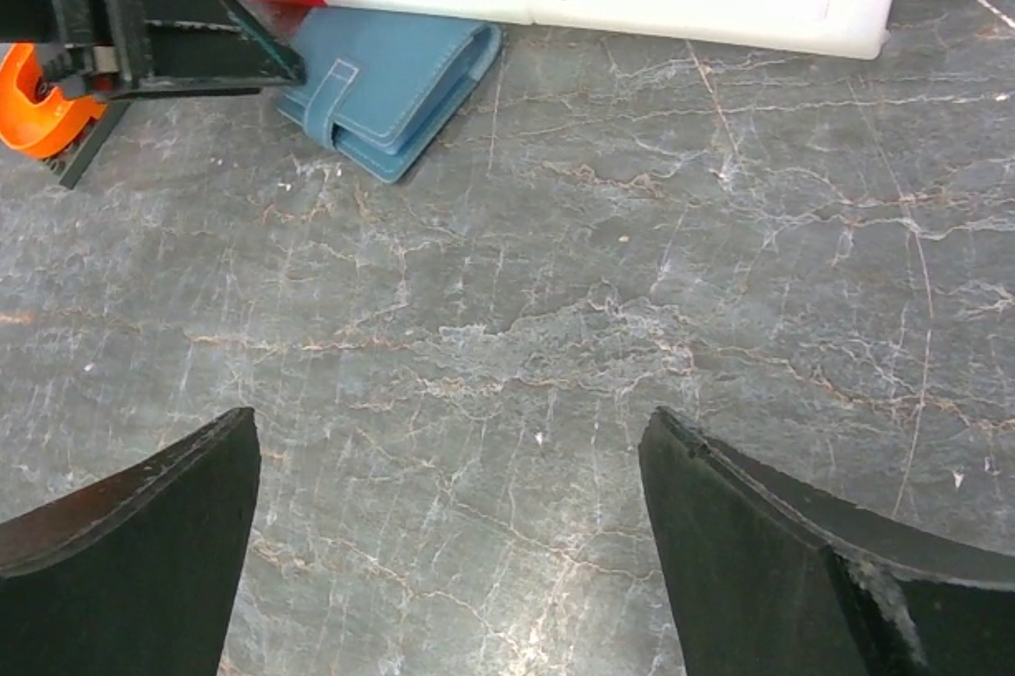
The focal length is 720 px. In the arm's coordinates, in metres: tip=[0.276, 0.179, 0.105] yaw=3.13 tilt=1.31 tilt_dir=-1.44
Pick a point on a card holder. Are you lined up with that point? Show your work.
Card holder: pixel (394, 65)
Spot straight below the gripper: (596, 493)
Gap right in the picture ≈ -0.066 m
Gap up in the picture ≈ 0.182 m
Picture right, in the arm's axes = (cos(yaw), sin(yaw)) = (cos(3.13), sin(3.13)) = (-1.000, 0.012)
Picture up, in the arm's axes = (-sin(yaw), cos(yaw)) = (-0.012, -1.000)
Move = gap right × picture right + gap up × picture up = -0.066 × (-1.000, 0.012) + 0.182 × (-0.012, -1.000) = (0.064, -0.183) m
Goal = tip + move = (0.276, 0.179) + (0.064, -0.183) = (0.340, -0.004) m
Length of the move = √(0.064² + (-0.183)²) = 0.194 m
Lined up (within 0.02 m)? 0.194 ≥ 0.02, so no
